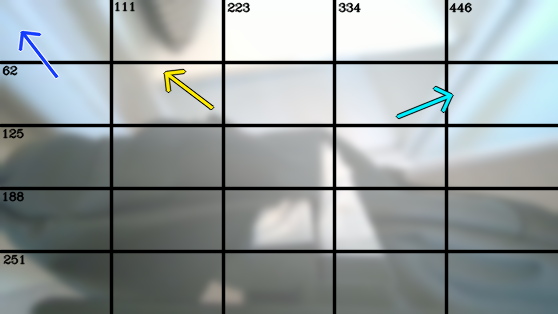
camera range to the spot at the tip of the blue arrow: 35 cm
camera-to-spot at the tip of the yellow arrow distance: 64 cm
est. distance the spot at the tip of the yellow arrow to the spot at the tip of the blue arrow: 31 cm
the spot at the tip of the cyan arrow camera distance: 77 cm
